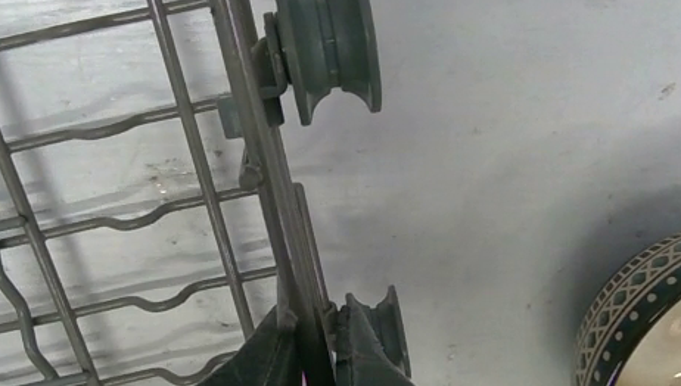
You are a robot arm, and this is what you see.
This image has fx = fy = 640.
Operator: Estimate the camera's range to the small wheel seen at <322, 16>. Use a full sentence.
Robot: The camera is 11.1 centimeters from the small wheel seen at <322, 16>.
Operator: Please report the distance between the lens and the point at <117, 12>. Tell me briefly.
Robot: Somewhere near 19.4 centimeters.
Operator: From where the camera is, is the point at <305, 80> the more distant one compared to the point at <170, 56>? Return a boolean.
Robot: False
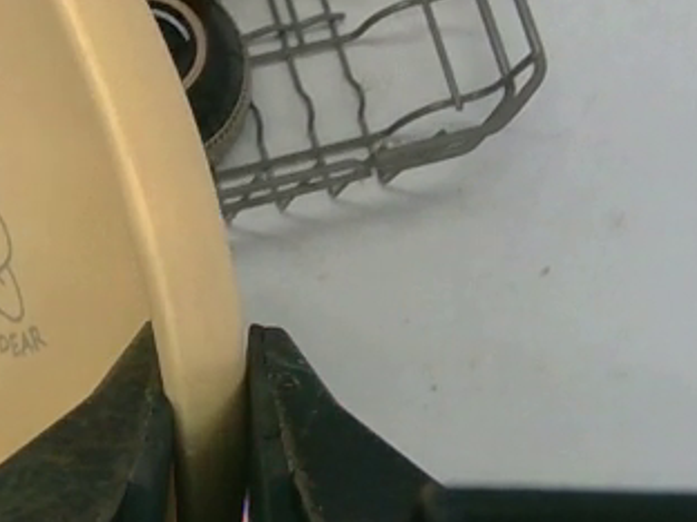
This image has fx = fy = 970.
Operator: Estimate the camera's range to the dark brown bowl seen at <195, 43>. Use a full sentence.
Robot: The camera is 43.8 centimeters from the dark brown bowl seen at <195, 43>.
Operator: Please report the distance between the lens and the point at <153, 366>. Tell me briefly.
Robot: Somewhere near 11.6 centimeters.
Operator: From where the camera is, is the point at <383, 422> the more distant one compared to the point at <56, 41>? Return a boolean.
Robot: True
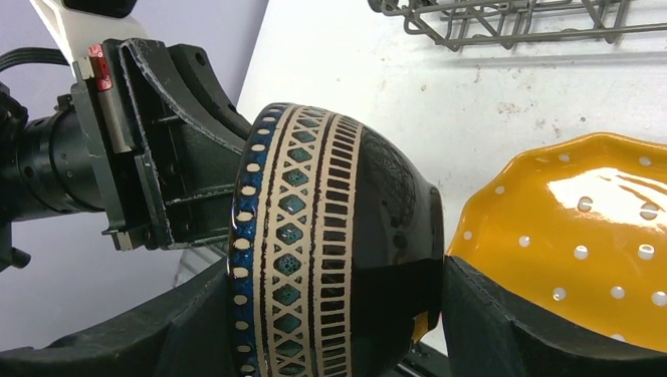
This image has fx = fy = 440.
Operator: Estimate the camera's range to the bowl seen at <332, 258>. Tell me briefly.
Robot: The camera is 11.4 centimeters from the bowl seen at <332, 258>.
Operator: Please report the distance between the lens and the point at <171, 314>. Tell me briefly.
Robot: Somewhere near 9.0 centimeters.
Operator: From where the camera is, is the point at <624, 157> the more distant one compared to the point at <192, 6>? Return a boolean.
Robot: False
